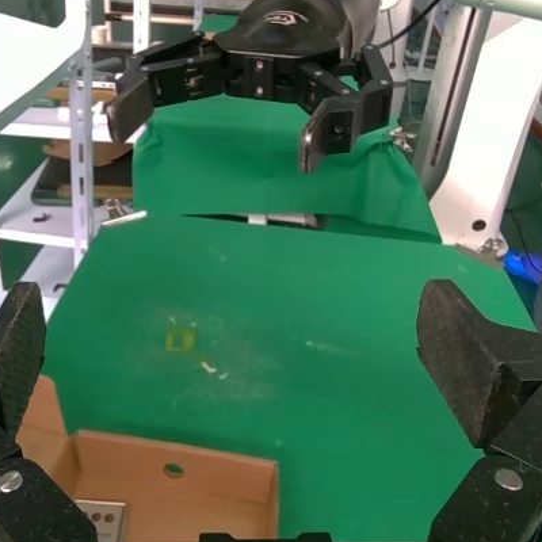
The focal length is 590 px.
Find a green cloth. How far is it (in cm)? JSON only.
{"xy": [217, 148], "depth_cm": 134.9}
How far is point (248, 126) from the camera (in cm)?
131.5
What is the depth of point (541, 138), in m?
3.268
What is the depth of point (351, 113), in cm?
27.9
